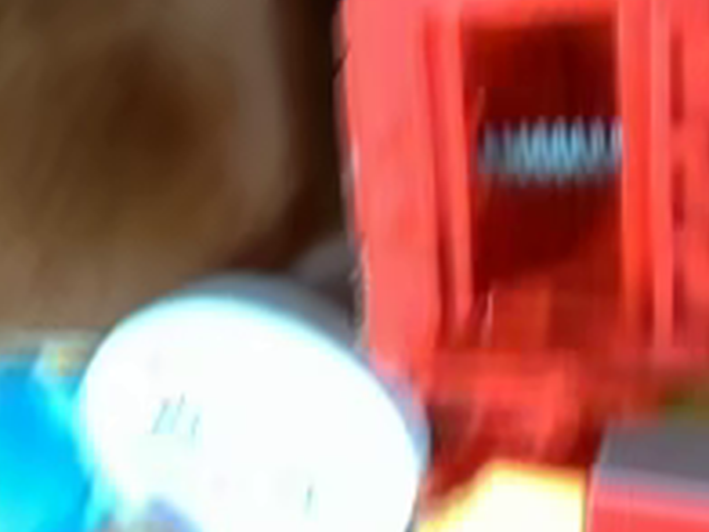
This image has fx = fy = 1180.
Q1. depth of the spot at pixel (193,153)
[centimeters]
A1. I'd say 14.3 centimeters.

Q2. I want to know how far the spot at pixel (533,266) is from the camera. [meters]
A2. Looks like 0.136 meters.

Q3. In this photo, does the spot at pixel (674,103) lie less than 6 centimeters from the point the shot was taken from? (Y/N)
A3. N

